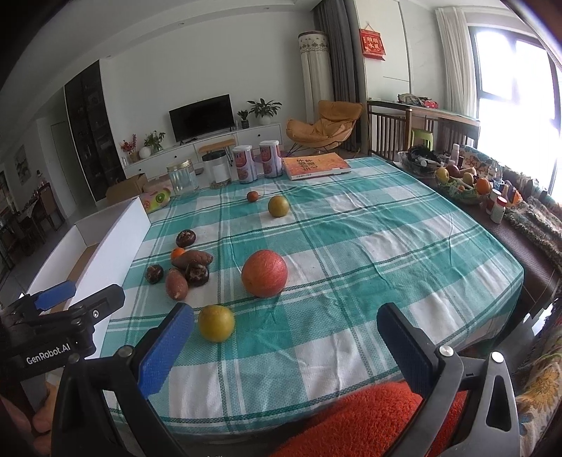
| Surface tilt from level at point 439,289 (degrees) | 0 deg |
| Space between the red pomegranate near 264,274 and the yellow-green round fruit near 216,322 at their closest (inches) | 1.7 inches |
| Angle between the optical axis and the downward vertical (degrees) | 55 deg |
